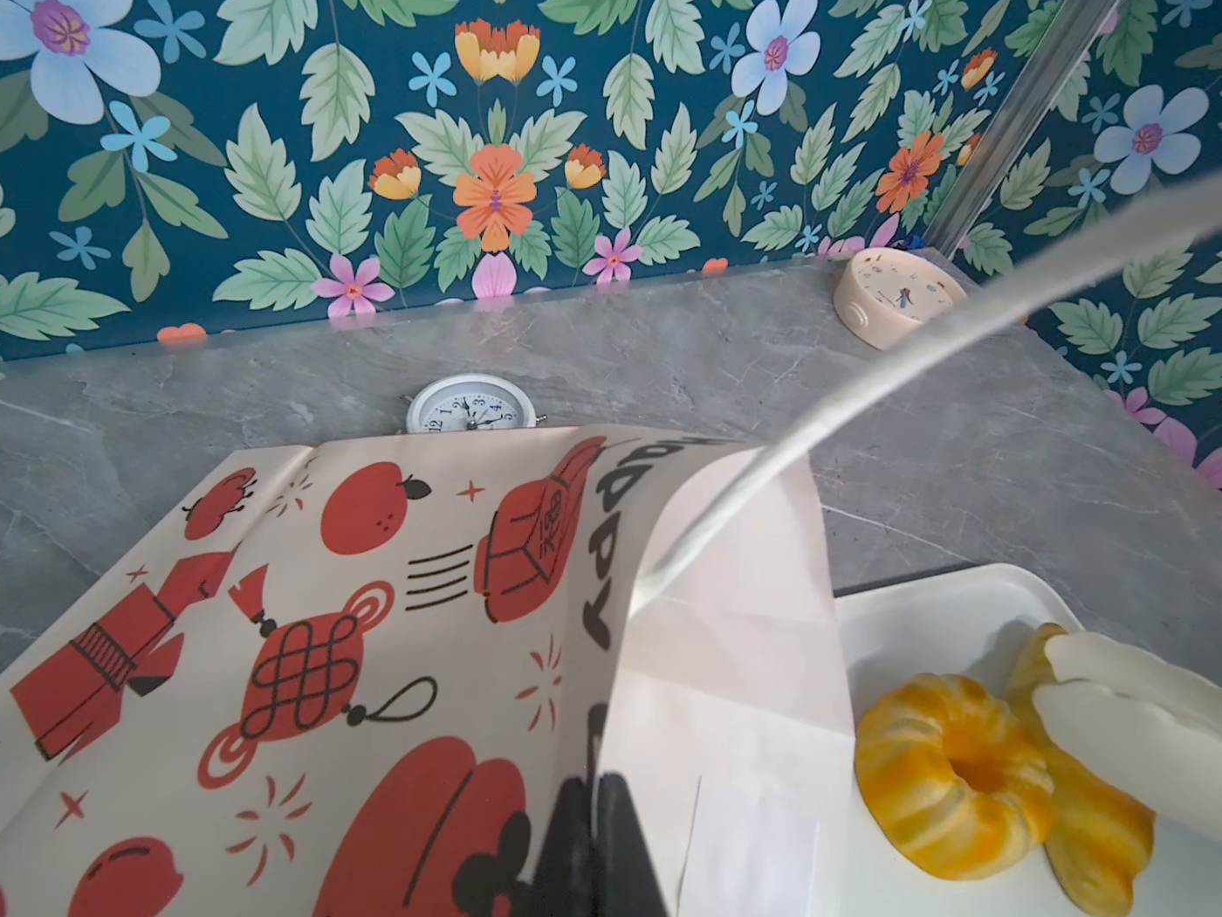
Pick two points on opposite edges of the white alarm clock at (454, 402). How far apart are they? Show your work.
Actual span ≈ 7.5 cm
Opposite edges: (410, 405), (529, 399)
Span in the image = sqrt((529 - 410)^2 + (405 - 399)^2) = 119 px
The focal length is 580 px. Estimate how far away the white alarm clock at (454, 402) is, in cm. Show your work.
Distance = focal length * actual span / span in the image = 580 * 7.5 / 119 = 36.6 cm
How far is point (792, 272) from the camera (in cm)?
63.5
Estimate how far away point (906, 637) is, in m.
0.379
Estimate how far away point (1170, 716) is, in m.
0.200
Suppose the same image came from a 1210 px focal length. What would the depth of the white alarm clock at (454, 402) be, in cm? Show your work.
Distance = focal length * actual span / span in the image = 1210 * 7.5 / 119 = 76.3 cm
